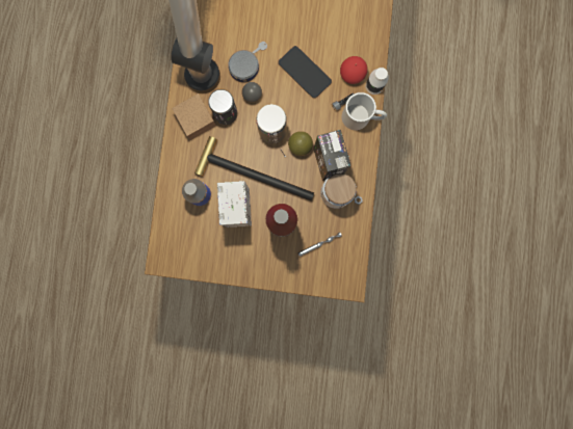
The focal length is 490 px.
camera depth of the jar at (338, 190):
1.2 metres
the phone at (305, 72) z distance from camera:
1.4 metres
true distance the phone at (305, 72) to pixel (510, 177):
1.3 metres
depth excess of pixel (510, 177) over the box at (193, 116):
1.0 metres
the bottle at (281, 219) → the box at (193, 116) length:
0.5 metres
the bottle at (281, 219) distance from lens:
1.0 metres
range to pixel (202, 163):
1.3 metres
